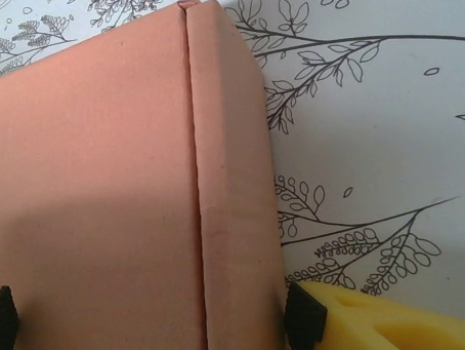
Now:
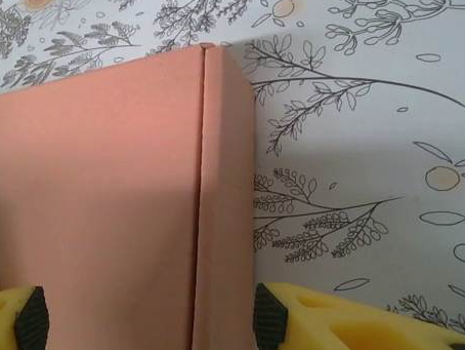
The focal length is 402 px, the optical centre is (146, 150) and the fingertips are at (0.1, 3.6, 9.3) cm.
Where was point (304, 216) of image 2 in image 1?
[314, 239]
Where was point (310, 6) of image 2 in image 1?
out of view
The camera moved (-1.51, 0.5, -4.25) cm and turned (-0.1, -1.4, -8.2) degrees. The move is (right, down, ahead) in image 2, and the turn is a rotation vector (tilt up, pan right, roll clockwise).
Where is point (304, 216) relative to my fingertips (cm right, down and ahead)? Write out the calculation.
In image 1: (314, 239)
Lens distortion: small
Without the rotation = (314, 239) rotated by (0.1, 1.4, 8.2) degrees = (311, 263)
Shift in y = 263 - 216 = 47 px
Pixels from centre = 263 - 150 = 113 px
Depth = (focal length * move down - pixels from centre * move ahead) / shift = (402 * 0.5 - 113 * (-4.25)) / 47 = (201 - (-480.25)) / 47 = 681.25 / 47 = 14.5 cm
Right of the camera = (x - centre x) * depth / focal length = (304 - 146) * 14.5 / 402 = 5.7 cm
Down from the camera = (y - centre y) * depth / focal length = (216 - 150) * 14.5 / 402 = 2.4 cm
From the fingertips = (right, down, depth) - fingertips = (5.7, 2.4, 14.5) - (0.1, 3.6, 9.3) = (5.6, -1.2, 5.2) cm
Is that point where the fingertips would close? no
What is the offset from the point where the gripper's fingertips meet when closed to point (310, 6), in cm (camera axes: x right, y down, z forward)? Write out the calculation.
In image 1: out of view, so can't triangulate
Estimated depth: about 16.3 cm
Right of the camera = (x - centre x) * depth / focal length = (310 - 146) * 16.3 / 402 = 6.6 cm
Down from the camera = (y - centre y) * depth / focal length = (6 - 150) * 16.3 / 402 = -5.8 cm
From the fingertips = (right, down, depth) - fingertips = (6.6, -5.8, 16.3) - (0.1, 3.6, 9.3) = (6.5, -9.4, 7.0) cm
Is that point where the fingertips would close? no
